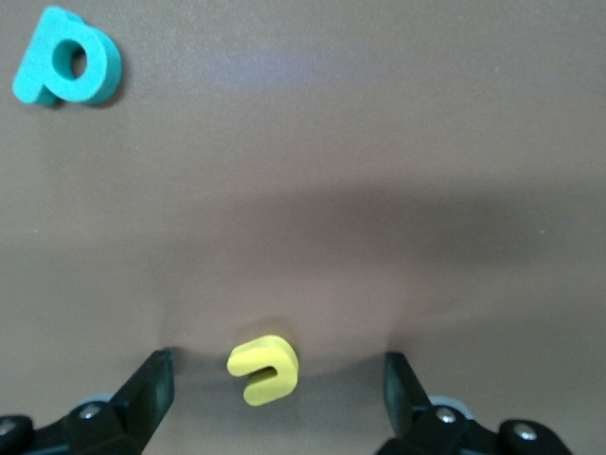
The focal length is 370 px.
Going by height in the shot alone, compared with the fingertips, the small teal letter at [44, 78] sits higher.
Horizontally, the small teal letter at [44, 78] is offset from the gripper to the left.
